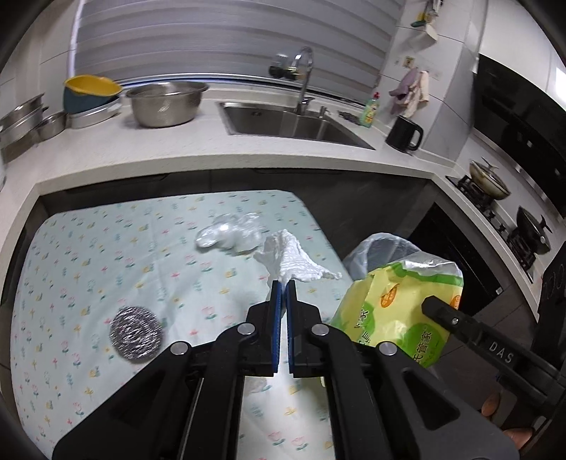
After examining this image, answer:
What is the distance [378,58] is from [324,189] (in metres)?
1.048

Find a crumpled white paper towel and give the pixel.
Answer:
[294, 258]

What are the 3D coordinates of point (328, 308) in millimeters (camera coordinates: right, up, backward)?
(70, -124, -324)

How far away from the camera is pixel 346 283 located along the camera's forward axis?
1.204 ft

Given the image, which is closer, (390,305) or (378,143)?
(390,305)

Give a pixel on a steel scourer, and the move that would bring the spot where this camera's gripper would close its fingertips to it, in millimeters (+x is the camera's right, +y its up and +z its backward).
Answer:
(136,333), offset (-187, -96, -77)

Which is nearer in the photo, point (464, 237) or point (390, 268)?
point (390, 268)

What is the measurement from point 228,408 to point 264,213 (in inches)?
16.48

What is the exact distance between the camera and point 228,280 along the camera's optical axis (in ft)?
1.062

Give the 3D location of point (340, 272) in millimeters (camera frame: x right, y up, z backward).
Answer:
(103, -77, -383)

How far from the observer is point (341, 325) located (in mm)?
172

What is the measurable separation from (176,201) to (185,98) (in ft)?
1.064

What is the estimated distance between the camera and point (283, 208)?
18.89 inches

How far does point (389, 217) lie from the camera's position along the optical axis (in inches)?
40.59

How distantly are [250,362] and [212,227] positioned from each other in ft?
0.973

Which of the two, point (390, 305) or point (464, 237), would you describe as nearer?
point (390, 305)

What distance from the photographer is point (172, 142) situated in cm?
46.8

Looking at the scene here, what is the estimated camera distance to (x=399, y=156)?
33.52 inches

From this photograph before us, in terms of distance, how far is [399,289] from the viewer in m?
0.166
